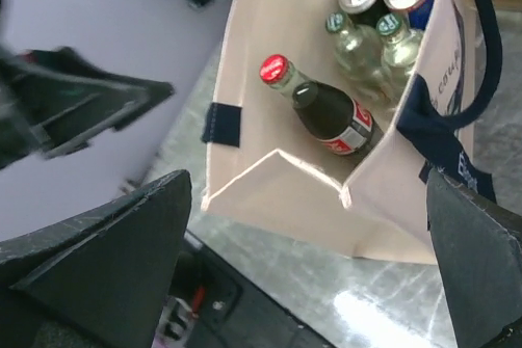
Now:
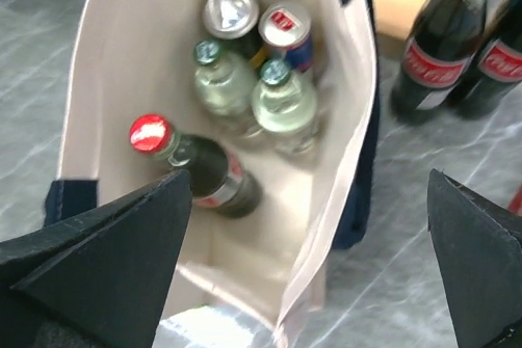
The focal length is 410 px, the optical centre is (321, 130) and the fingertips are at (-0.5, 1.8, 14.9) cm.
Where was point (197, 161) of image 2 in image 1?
[317, 99]
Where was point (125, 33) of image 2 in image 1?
[268, 13]
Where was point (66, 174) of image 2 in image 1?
[218, 100]
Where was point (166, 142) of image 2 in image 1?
[284, 73]
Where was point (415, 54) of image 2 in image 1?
out of view
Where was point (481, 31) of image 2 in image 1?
out of view
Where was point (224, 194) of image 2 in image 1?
[353, 137]
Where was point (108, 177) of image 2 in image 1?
[251, 108]
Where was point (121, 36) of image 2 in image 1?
[265, 15]
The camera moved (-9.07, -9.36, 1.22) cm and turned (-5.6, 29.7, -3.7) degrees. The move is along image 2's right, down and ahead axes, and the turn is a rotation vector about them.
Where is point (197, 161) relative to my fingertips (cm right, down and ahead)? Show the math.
In image 1: (317, 99)
Lens distortion: small
Without the rotation = (317, 99) rotated by (5.6, -29.7, 3.7) degrees = (84, 41)
Parallax in y = 41 - 161 = -120 px
Pixels from centre = 41 - 130 = -89 px
Depth = (focal length * move down - pixels from centre * move ahead) / parallax = (410 * (-9.36) - (-89) * 1.22) / (-120) = (-3837.6 - (-108.58)) / (-120) = -3729.02 / (-120) = 31.1 cm
Right of the camera = (x - centre x) * depth / focal length = (197 - 321) * 31.1 / 410 = -9.4 cm
Down from the camera = (y - centre y) * depth / focal length = (161 - 130) * 31.1 / 410 = 2.4 cm
From the fingertips = (right, down, depth) - fingertips = (-9.4, 2.4, 31.1) - (-0.5, 1.8, 14.9) = (-8.9, 0.6, 16.2) cm
Between the fingers? no
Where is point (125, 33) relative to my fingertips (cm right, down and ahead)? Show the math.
In image 1: (268, 13)
Lens distortion: small
Without the rotation = (268, 13) rotated by (5.6, -29.7, 3.7) degrees = (16, -80)
Parallax in y = -80 - 33 = -113 px
Pixels from centre = -80 - 130 = -210 px
Depth = (focal length * move down - pixels from centre * move ahead) / parallax = (410 * (-9.36) - (-210) * 1.22) / (-113) = (-3837.6 - (-256.2)) / (-113) = -3581.4 / (-113) = 31.7 cm
Right of the camera ~ -15.3 cm
Down from the camera ~ -7.6 cm
From the fingertips = (right, down, depth) - fingertips = (-15.3, -7.6, 31.7) - (-0.5, 1.8, 14.9) = (-14.8, -9.4, 16.8) cm
Between the fingers? no
